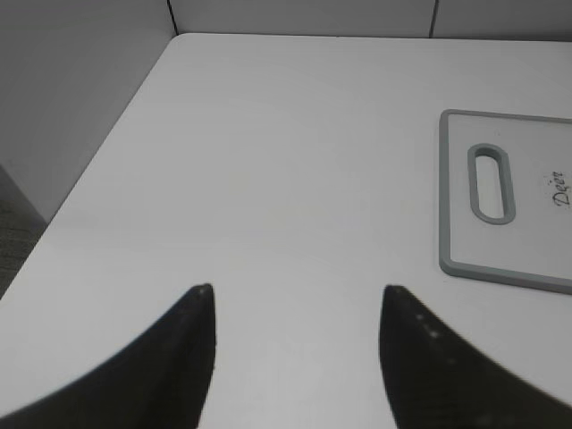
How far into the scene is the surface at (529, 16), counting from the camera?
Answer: approx. 61.0 cm
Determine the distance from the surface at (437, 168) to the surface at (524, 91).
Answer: approx. 18.3 cm
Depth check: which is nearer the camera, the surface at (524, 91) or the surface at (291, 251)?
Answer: the surface at (291, 251)
